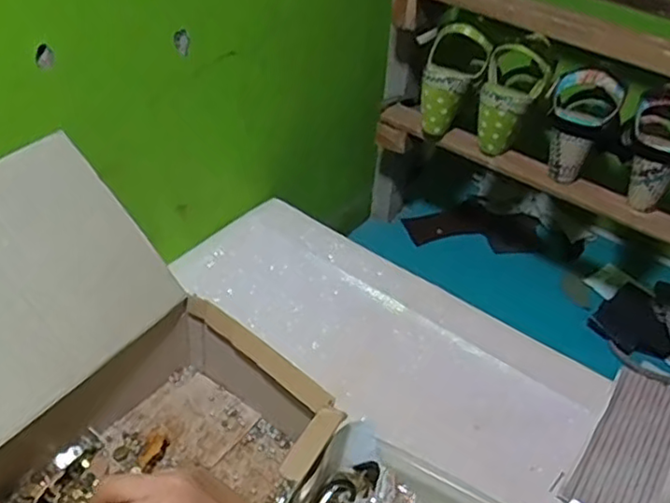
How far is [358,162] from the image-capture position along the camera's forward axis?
3.705ft

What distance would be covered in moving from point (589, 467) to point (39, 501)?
509 mm

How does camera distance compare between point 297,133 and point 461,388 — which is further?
point 297,133

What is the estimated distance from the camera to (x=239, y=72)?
80.7cm

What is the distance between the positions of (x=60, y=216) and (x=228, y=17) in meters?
0.30

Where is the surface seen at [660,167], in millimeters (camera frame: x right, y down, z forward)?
(372, -96, 730)

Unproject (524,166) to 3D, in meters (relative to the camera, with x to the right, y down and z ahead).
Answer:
(0.248, -0.110, 0.843)

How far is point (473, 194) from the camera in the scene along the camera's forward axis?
1218mm

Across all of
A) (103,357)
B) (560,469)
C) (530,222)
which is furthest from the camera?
(530,222)

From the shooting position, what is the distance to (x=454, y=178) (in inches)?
48.05

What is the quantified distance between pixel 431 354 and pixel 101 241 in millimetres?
369

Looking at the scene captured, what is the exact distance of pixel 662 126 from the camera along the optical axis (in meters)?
0.88

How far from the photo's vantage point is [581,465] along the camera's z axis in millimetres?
644

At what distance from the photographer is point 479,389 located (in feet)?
2.33

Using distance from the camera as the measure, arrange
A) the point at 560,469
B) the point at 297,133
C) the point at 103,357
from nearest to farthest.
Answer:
1. the point at 103,357
2. the point at 560,469
3. the point at 297,133

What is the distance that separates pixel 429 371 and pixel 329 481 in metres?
0.20

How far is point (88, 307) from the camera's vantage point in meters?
0.59

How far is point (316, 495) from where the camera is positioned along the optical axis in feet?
1.80

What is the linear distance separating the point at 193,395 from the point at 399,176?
64.3 cm

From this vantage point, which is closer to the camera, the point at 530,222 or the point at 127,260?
the point at 127,260

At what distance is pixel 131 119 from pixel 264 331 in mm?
275

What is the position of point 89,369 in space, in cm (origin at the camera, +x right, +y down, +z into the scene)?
(-21.0, 10.1, 57.1)

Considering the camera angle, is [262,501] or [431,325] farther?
[431,325]
